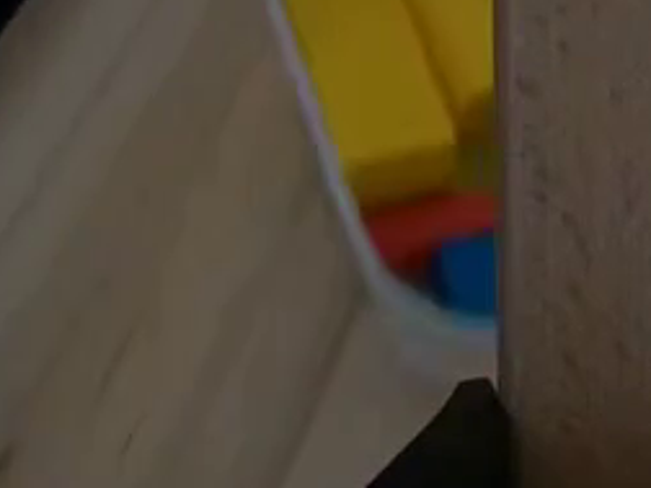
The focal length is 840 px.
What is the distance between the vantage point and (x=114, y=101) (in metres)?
0.273

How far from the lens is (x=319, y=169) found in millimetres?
260

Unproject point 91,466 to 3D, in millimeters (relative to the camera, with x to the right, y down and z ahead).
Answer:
(-57, 57, 229)

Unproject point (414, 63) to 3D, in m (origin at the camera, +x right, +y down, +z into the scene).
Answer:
(0.023, -0.046, 0.214)

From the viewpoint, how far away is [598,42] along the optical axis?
8.9 cm

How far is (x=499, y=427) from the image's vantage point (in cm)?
9.0

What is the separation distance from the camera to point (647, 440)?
84 mm

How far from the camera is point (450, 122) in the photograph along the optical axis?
210 mm

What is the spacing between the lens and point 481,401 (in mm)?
98

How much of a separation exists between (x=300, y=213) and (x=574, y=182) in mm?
170

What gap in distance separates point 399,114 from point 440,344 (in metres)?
0.064

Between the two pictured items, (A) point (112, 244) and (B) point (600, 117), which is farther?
(A) point (112, 244)

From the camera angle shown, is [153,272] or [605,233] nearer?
[605,233]

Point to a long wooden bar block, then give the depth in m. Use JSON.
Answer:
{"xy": [600, 202], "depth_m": 0.086}

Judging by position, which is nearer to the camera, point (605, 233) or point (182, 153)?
point (605, 233)

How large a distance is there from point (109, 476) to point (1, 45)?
0.451 ft

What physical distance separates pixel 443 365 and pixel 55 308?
10.5cm

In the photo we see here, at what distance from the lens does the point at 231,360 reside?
0.779ft
